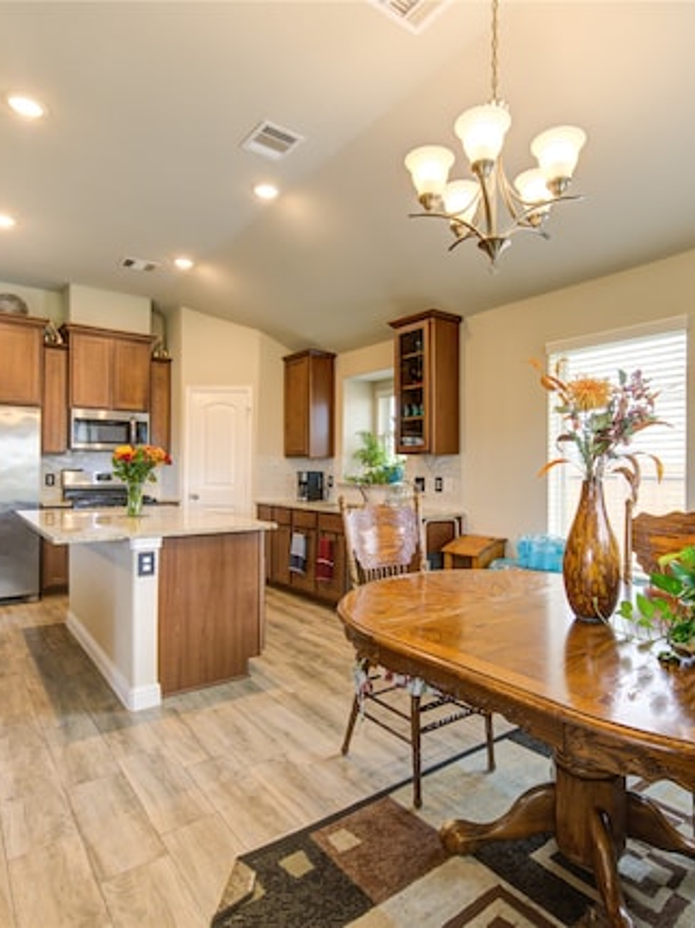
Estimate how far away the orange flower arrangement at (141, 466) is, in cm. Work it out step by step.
Edge pixels: (111, 466), (171, 459)
Physical size ≈ 36.1 cm
Size in the image = sqrt((171 - 111)^2 + (466 - 459)^2) = 60 px
Focal length ≈ 550 px
Depth = focal length * physical size / size in the image = 550 * 36.1 / 60 = 330.9 cm
